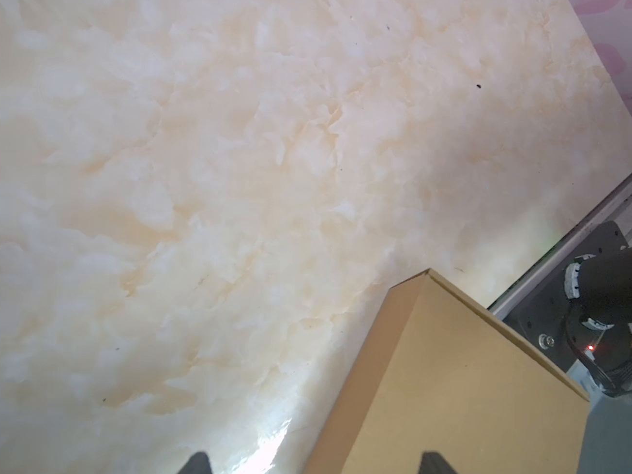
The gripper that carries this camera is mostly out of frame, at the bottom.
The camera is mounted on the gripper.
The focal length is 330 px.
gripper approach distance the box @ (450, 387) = 9.1 cm
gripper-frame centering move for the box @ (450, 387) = 8.4 cm to the right, 5.7 cm down
